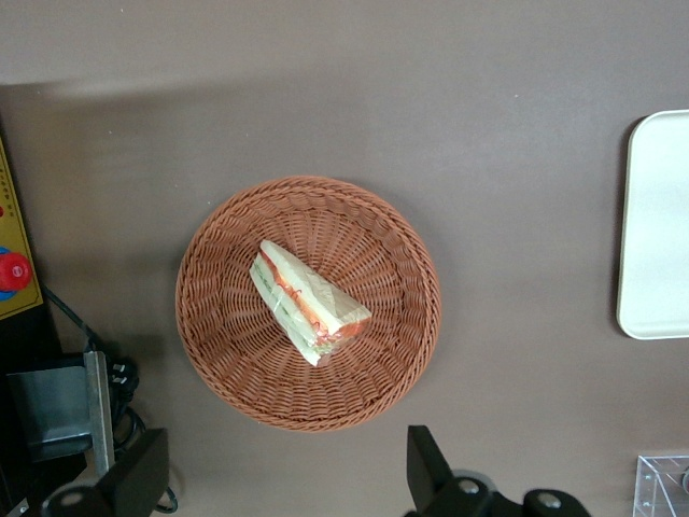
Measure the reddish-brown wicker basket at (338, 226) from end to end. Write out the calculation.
Actual span ≈ 28.8 cm
Edge pixels: (177, 304), (439, 304)
Span in the image = 439 − 177 = 262 px
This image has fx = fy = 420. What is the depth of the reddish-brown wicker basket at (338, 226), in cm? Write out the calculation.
Distance = focal length × actual span / span in the image = 420 × 28.8 / 262 = 46.2 cm
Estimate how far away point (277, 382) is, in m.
0.52
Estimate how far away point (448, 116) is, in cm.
46.7
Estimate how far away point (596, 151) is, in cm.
47.2
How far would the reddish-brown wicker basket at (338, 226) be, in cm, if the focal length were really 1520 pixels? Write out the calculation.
Distance = focal length × actual span / span in the image = 1520 × 28.8 / 262 = 167.1 cm
